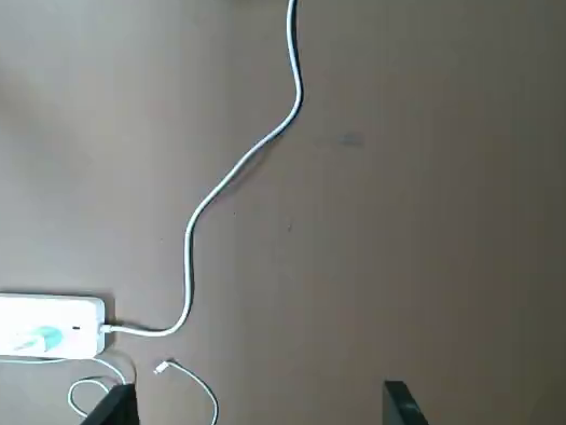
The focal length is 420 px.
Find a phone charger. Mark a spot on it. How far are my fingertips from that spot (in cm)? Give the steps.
Where the fingertips would meet: pixel (264, 386), depth: about 15.6 cm
Phone charger: pixel (23, 325), depth: about 61.3 cm
Forward = object depth - fingertip depth = 61.3 - 15.6 = 45.7 cm
Right of the fingertips: about -38.2 cm
Down from the fingertips: about 7.1 cm
Straight-line distance = sqrt(forward^2 + right^2 + down^2) = sqrt(45.7^2 + (-38.2)^2 + 7.1^2) = 60.0 cm
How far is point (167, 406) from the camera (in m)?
0.643
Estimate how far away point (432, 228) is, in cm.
61.5
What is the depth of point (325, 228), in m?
0.620
